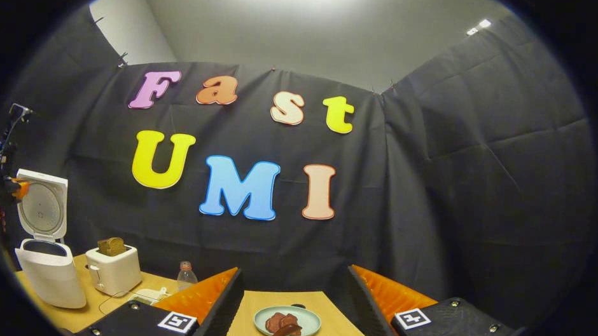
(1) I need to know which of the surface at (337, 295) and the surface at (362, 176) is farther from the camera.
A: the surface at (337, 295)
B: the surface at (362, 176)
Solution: B: the surface at (362, 176)
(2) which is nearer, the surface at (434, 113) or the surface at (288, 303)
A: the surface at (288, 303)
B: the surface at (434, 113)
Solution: A: the surface at (288, 303)
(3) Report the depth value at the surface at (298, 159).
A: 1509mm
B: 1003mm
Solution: B: 1003mm
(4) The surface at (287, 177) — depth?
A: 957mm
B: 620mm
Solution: A: 957mm
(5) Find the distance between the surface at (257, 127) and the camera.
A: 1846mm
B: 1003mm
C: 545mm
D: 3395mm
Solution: B: 1003mm
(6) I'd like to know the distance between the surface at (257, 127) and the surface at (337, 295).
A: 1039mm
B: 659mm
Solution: A: 1039mm
